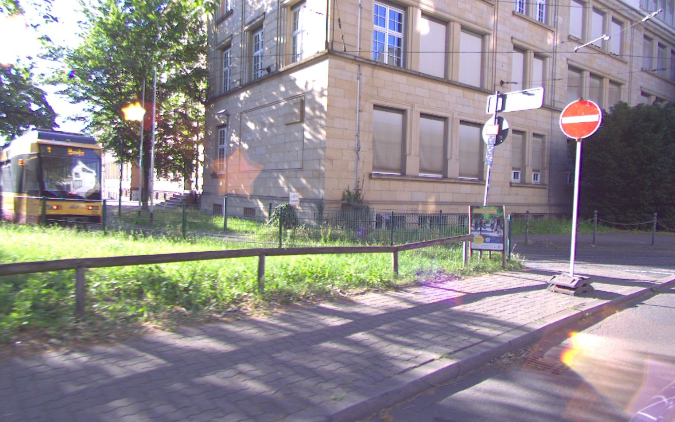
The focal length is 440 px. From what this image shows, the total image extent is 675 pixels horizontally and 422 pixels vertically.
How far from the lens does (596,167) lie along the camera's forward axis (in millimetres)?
22351

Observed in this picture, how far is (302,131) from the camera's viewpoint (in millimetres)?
16431

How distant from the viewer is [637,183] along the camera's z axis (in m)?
21.3

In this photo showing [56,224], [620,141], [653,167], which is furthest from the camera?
[620,141]

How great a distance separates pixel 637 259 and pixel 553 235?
4489 mm

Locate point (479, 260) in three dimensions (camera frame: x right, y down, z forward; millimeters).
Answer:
(2874, 969, 9287)

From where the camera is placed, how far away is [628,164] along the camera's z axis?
21290 millimetres

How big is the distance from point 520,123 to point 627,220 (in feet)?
21.7

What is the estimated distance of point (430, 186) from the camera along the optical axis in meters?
18.5

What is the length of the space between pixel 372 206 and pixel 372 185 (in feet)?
2.57

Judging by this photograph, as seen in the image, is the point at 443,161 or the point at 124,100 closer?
the point at 443,161

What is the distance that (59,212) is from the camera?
42.7ft

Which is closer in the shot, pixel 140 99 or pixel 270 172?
pixel 270 172

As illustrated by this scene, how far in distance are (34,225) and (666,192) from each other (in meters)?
25.1

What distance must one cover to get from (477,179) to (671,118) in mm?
9281

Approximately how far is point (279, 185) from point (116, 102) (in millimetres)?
13981

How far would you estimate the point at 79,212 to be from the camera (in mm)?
13405

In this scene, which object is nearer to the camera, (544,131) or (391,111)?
(391,111)

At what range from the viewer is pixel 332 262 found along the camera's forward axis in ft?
25.7

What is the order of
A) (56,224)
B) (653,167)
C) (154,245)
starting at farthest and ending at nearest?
(653,167), (56,224), (154,245)

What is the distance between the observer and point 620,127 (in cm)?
2135

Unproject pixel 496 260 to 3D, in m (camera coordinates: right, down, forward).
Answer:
(3.28, 0.99, 9.52)

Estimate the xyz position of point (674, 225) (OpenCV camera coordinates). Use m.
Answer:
(15.84, 0.65, 22.36)
